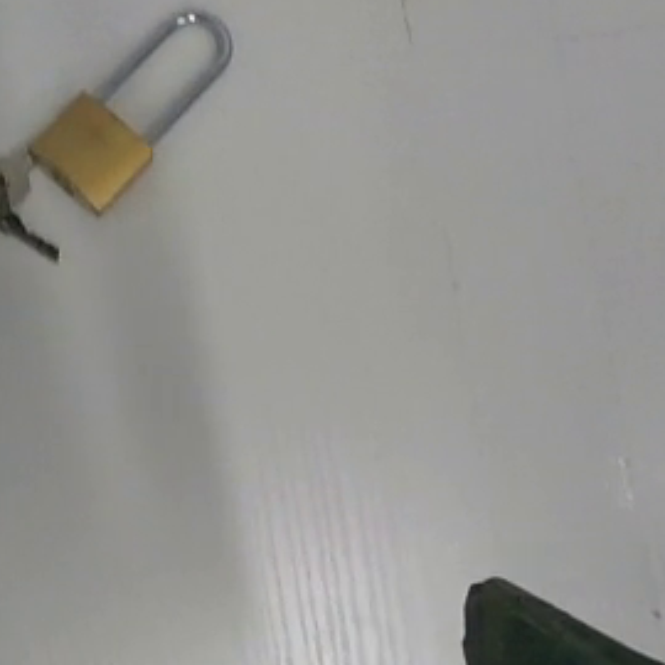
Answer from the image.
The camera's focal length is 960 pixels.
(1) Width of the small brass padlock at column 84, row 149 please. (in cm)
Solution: 2.5
